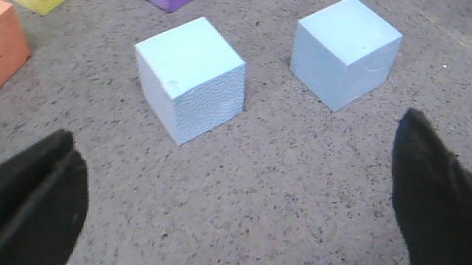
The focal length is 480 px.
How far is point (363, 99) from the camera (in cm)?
40.3
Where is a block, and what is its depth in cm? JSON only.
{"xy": [345, 47], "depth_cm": 36.2}
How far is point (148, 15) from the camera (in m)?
0.466
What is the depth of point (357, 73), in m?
0.368
